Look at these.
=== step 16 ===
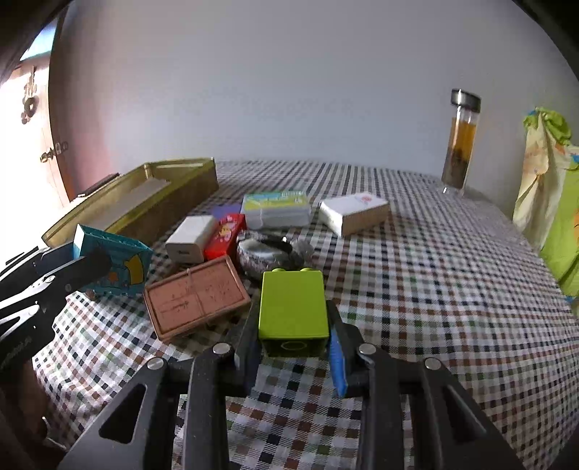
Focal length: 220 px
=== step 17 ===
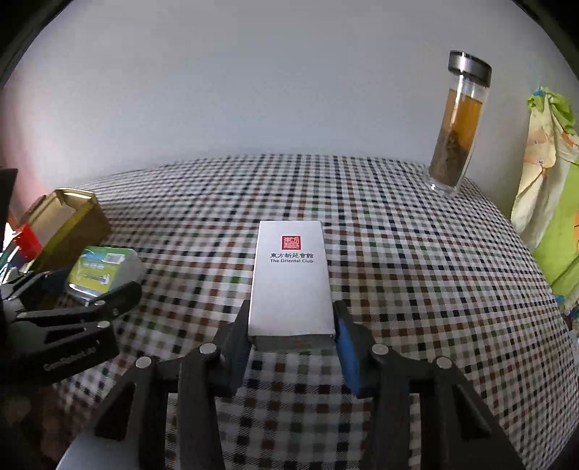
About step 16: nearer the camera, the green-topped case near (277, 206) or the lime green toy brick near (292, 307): the lime green toy brick
